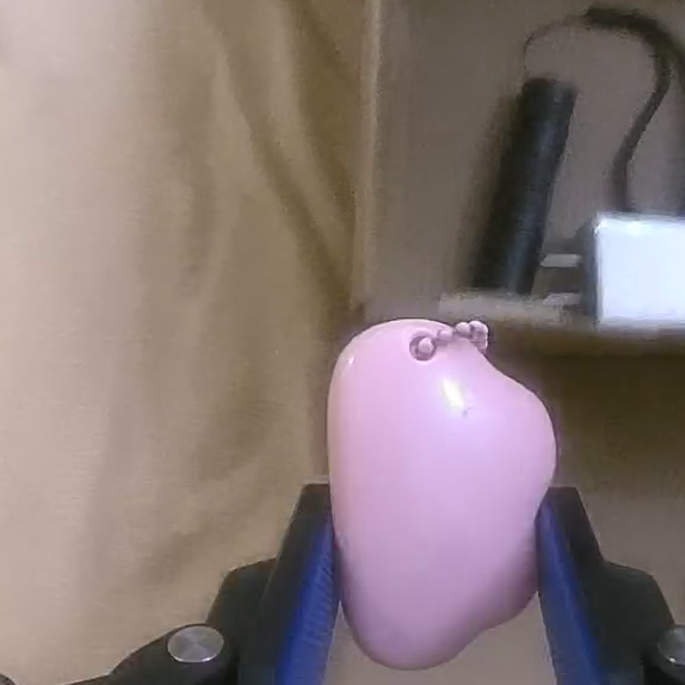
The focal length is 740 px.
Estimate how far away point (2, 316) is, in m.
0.219
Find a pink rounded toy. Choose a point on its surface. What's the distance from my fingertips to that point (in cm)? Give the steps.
Where the fingertips would meet: pixel (439, 504), depth ≈ 13.1 cm
Pink rounded toy: pixel (437, 446), depth ≈ 10.4 cm
Ahead = object depth − fingertip depth = 10.4 − 13.1 = -2.7 cm
Right of the fingertips ≈ 0.0 cm
Down from the fingertips ≈ -1.6 cm
Total distance = √(ahead² + right² + down²) = √((-2.7)² + 0.0² + (-1.6)²) = 3.1 cm
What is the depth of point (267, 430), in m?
0.215
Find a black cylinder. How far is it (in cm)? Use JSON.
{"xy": [543, 106], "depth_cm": 23.9}
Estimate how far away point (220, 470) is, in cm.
20.9
